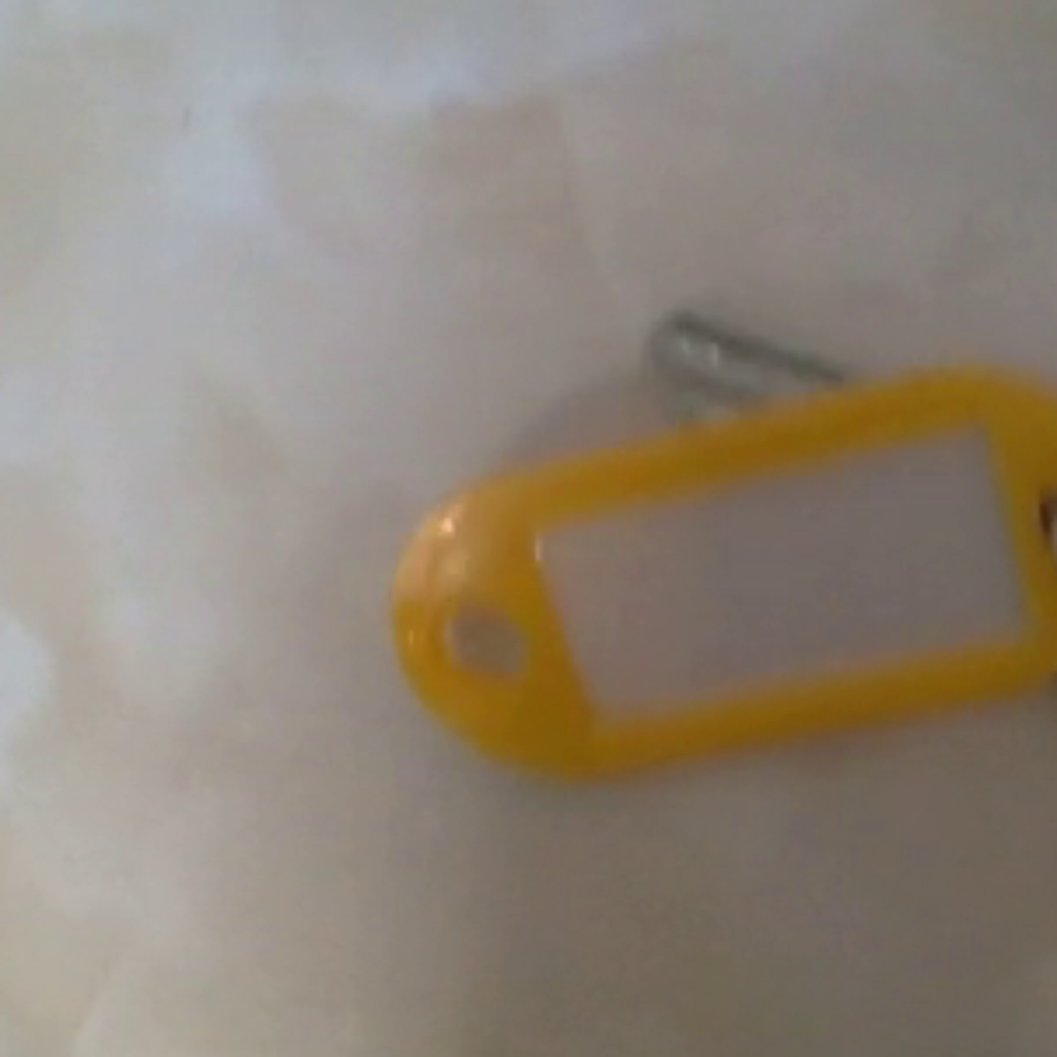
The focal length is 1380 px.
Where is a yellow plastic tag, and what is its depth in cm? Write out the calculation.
Pixel: (978, 442)
Endpoints: (734, 417), (797, 733)
Apparent size = √((797 − 734)² + (733 − 417)²) = 322 px
Real size ≈ 2.1 cm
Distance from the camera = focal length × real size / apparent size = 1380 × 2.1 / 322 = 9.0 cm
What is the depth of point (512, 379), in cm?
9.6
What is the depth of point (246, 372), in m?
0.099
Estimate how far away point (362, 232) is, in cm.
9.7
